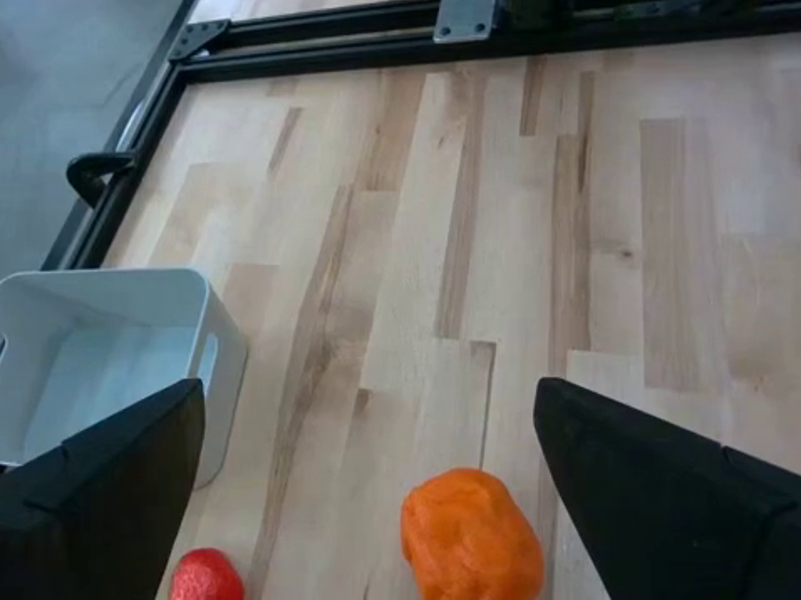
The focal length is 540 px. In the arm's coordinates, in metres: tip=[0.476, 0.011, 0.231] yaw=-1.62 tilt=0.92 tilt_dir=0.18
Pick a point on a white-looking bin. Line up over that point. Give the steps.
White-looking bin: at (84, 374)
Spot straight below the gripper: (454, 530)
Error right in the image ~ -0.289 m
Error up in the image ~ 0.141 m
Image right, in the arm's axes = (cos(yaw), sin(yaw)) = (cos(-1.62), sin(-1.62)) = (-0.049, -0.999)
Image up, in the arm's axes = (-sin(yaw), cos(yaw)) = (0.999, -0.049)
Move = error right * image right + error up * image up = -0.289 * (-0.049, -0.999) + 0.141 * (0.999, -0.049) = (0.155, 0.282) m
New position = tip + move = (0.476, 0.011) + (0.155, 0.282) = (0.631, 0.293) m
Distance to move = sqrt(0.155**2 + 0.282**2) = 0.322 m
Lined up before moving (within 0.02 m)? 0.322 >= 0.02, so no
